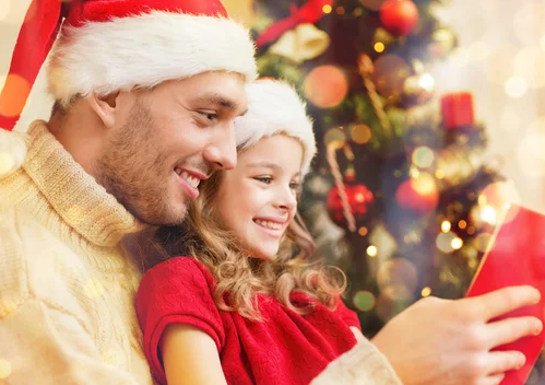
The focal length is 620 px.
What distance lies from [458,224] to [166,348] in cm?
58

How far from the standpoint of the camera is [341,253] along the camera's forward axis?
114cm

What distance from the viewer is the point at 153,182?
0.84 meters

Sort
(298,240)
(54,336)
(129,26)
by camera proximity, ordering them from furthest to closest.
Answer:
(298,240), (129,26), (54,336)

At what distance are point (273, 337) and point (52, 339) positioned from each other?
0.32 m

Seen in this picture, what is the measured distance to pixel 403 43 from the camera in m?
1.13

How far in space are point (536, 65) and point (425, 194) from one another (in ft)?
1.04

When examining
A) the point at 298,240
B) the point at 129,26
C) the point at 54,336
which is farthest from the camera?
the point at 298,240

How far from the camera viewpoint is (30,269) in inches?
29.3

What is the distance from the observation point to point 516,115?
1.20 m

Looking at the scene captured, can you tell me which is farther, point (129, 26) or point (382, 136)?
point (382, 136)

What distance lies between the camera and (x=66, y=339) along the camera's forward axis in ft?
2.39

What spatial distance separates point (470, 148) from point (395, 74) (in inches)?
8.1

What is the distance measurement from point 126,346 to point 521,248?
557 millimetres

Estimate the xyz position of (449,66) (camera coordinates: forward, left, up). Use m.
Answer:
(1.16, -0.33, 0.24)

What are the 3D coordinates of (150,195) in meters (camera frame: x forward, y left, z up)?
(0.84, 0.17, 0.00)

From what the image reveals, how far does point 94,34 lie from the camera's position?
33.3 inches

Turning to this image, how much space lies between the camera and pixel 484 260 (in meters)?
0.90

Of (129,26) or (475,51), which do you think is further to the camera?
(475,51)

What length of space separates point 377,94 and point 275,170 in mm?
298

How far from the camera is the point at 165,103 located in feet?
2.76

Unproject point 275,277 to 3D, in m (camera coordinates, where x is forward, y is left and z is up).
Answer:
(1.00, -0.01, -0.14)

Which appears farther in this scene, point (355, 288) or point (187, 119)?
point (355, 288)
